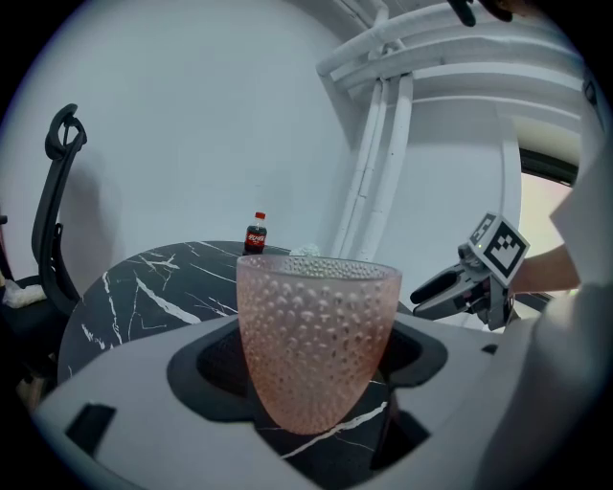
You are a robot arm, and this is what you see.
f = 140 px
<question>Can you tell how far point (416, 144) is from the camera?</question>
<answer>Around 68.2 centimeters.</answer>
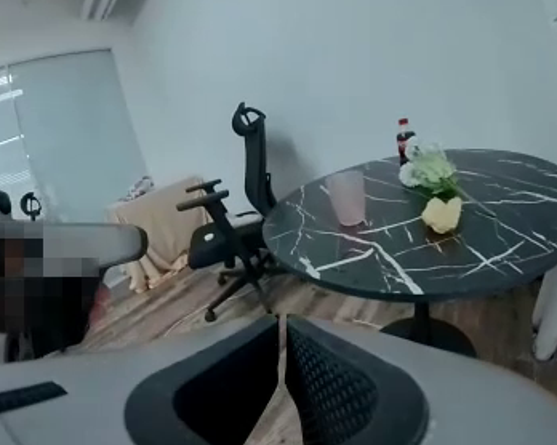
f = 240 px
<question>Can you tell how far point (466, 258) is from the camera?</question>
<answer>Around 28.2 centimeters.</answer>
